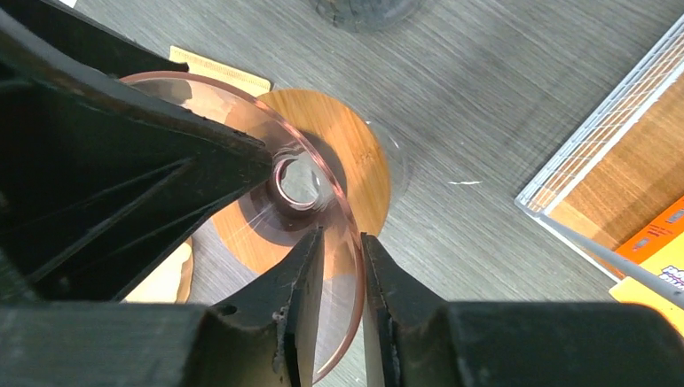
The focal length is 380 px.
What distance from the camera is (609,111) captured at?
265 millimetres

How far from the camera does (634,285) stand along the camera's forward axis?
0.761ft

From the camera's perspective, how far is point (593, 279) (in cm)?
28.7

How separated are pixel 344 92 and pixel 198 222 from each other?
0.228 metres

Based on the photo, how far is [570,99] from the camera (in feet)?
0.915

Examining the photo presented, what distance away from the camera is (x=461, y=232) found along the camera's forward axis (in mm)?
312

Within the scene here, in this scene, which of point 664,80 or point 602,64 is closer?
point 664,80

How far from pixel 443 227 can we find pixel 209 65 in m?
0.258

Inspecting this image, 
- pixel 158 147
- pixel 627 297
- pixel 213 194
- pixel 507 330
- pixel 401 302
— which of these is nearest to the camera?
pixel 507 330

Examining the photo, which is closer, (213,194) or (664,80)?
(213,194)

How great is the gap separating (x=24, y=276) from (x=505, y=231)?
297mm

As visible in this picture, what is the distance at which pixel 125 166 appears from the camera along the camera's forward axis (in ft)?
0.319

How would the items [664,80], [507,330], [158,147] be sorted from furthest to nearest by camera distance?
[664,80] → [158,147] → [507,330]

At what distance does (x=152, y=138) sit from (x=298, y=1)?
27.9 centimetres

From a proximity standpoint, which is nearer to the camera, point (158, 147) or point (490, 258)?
point (158, 147)

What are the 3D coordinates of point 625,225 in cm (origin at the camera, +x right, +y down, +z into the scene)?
(20.1, 2.3, 26.6)

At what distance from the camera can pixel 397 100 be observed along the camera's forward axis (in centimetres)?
31.6

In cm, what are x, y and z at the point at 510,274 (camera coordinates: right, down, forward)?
(13.5, 6.6, 30.5)

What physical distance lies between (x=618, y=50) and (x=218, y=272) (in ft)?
1.270

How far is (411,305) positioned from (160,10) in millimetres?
406

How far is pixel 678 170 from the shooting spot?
254 mm

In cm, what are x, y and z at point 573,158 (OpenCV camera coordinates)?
(16.7, -2.5, 27.2)

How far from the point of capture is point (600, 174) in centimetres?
26.8
